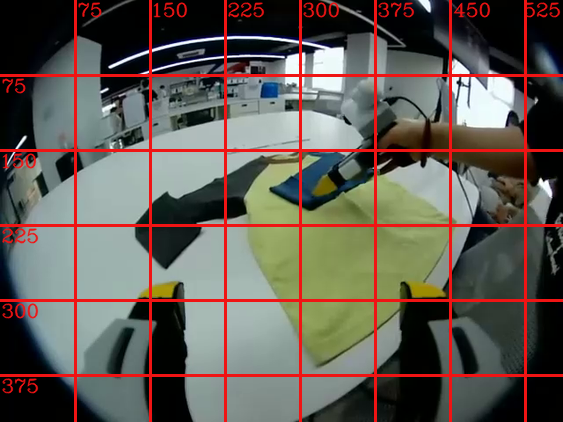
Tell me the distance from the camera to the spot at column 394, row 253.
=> About 23.3 cm.
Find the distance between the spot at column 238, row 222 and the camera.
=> It's roughly 28.6 cm from the lens.
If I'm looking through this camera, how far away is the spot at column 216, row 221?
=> Roughly 28.6 cm from the viewpoint.
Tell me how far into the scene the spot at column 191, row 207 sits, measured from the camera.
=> The camera is 28.9 cm from the spot at column 191, row 207.
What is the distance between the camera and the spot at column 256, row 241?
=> About 25.2 cm.
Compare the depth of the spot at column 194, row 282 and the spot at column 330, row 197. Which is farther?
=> The spot at column 330, row 197 sits farther back.
